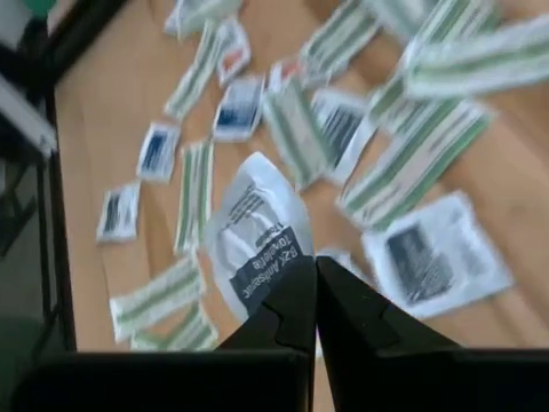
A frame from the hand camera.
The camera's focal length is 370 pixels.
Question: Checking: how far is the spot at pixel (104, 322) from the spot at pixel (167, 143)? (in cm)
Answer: Approximately 15.9 cm

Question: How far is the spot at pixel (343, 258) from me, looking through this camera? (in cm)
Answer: Approximately 20.6 cm

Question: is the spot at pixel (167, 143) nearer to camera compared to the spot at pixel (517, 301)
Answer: No

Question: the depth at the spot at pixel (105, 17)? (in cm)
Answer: Approximately 45.7 cm

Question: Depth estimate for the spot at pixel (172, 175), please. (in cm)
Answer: Approximately 31.2 cm

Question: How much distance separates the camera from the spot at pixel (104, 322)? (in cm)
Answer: Approximately 30.9 cm

